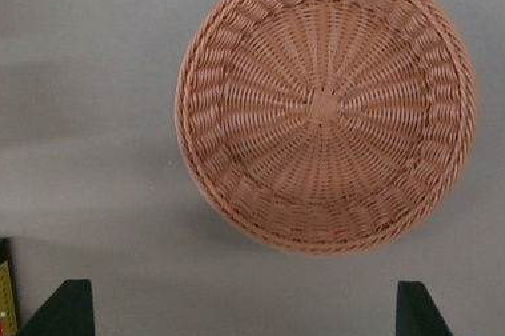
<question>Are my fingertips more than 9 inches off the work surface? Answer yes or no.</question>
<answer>yes</answer>
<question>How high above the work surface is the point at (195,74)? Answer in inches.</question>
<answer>2.0 inches</answer>
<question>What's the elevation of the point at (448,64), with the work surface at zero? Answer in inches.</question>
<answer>2.0 inches</answer>
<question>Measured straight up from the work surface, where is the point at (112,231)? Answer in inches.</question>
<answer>0.0 inches</answer>
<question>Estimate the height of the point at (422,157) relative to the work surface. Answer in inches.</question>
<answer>1.1 inches</answer>
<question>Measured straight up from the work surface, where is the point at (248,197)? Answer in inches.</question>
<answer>1.2 inches</answer>
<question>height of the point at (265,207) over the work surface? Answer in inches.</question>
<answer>1.1 inches</answer>
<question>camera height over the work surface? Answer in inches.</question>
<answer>21.8 inches</answer>
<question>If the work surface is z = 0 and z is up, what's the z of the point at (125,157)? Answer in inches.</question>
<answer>0.0 inches</answer>
